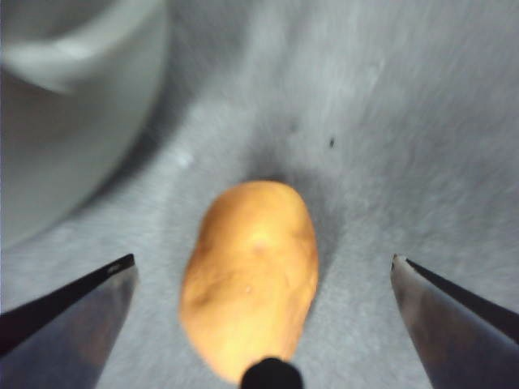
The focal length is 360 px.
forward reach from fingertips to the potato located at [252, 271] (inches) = 0.3
